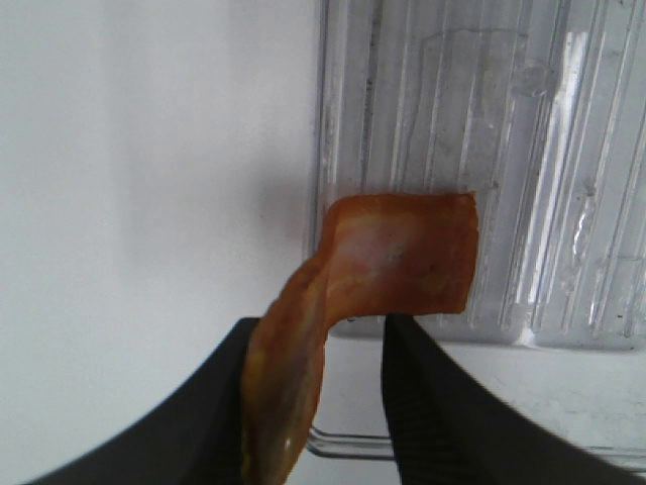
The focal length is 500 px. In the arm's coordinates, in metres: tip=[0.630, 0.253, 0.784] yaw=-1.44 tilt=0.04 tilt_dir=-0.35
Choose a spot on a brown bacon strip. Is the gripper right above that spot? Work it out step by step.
Brown bacon strip: at (404, 253)
Spot straight below the gripper: (315, 261)
Gap right in the picture ≈ 0.029 m
Gap up in the picture ≈ 0.005 m
Picture right, in the arm's axes = (cos(yaw), sin(yaw)) = (cos(-1.44), sin(-1.44)) = (0.130, -0.991)
Picture up, in the arm's axes = (-sin(yaw), cos(yaw)) = (0.991, 0.130)
Move = gap right × picture right + gap up × picture up = 0.029 × (0.130, -0.991) + 0.005 × (0.991, 0.130) = (0.009, -0.028) m
Target = tip + move = (0.630, 0.253) + (0.009, -0.028) = (0.639, 0.225) m
Length of the move = √(0.009² + (-0.028)²) = 0.029 m
Lined up (within 0.02 m)? 0.029 ≥ 0.02, so no
